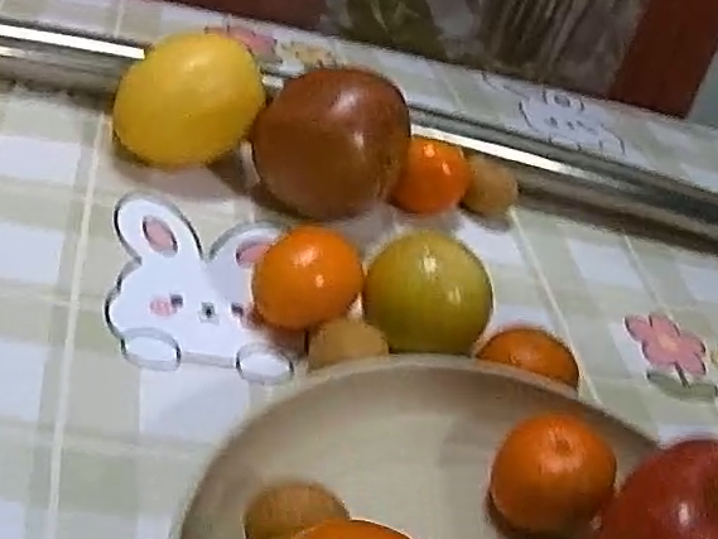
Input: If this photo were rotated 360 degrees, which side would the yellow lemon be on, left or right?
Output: left
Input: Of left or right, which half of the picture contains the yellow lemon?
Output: left
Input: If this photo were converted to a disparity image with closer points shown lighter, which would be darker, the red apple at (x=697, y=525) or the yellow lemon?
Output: the yellow lemon
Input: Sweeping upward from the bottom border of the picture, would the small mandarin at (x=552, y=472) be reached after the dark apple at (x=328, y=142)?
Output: no
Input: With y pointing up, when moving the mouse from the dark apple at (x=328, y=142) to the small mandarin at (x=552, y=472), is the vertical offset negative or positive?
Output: negative
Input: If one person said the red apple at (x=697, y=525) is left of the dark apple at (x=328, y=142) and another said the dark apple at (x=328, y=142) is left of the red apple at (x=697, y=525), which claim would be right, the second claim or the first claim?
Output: the second claim
